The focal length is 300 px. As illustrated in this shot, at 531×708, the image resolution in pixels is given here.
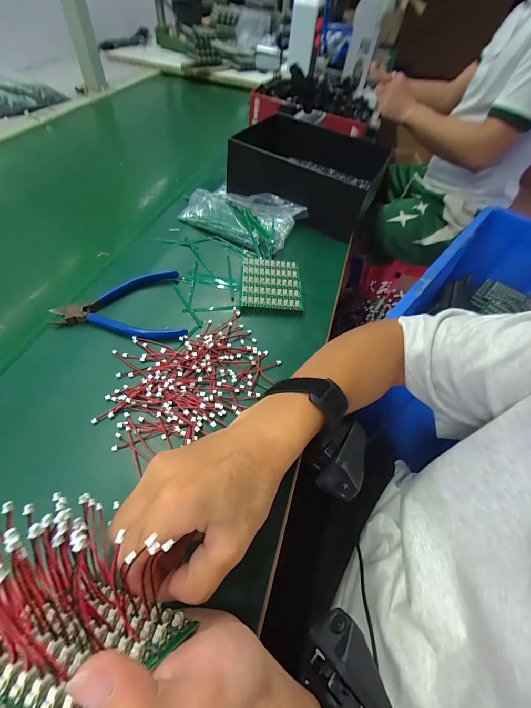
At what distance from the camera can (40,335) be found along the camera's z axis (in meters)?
0.334

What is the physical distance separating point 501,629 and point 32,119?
1147 millimetres

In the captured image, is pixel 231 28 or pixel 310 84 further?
pixel 231 28

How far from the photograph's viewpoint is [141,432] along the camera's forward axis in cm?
27.6

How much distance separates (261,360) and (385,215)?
2.697 ft

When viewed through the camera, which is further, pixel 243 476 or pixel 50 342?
pixel 50 342

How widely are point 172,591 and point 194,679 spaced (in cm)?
5.5

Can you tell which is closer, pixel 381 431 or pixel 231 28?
pixel 381 431

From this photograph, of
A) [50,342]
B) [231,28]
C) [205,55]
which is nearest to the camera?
[50,342]

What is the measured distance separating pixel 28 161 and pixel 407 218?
1060 millimetres

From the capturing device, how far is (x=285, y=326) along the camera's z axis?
0.372m

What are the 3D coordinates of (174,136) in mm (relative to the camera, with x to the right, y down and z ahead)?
(-368, -883, 1223)

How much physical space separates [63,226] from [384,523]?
3.776 ft

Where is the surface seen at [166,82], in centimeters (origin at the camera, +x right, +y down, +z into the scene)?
(-36.8, -101.3, 112.4)

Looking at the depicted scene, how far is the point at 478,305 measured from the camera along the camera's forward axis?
0.744 meters

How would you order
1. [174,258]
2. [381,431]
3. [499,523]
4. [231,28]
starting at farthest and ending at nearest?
[231,28], [381,431], [174,258], [499,523]

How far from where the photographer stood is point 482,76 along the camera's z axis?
780 millimetres

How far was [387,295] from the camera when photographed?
76.0 cm

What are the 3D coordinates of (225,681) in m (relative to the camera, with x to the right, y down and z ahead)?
(-0.016, 0.134, 0.123)

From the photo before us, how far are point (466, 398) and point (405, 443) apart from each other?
0.331 m

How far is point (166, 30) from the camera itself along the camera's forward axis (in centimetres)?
112.7

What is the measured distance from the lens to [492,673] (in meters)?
0.207

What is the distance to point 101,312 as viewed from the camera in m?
0.351
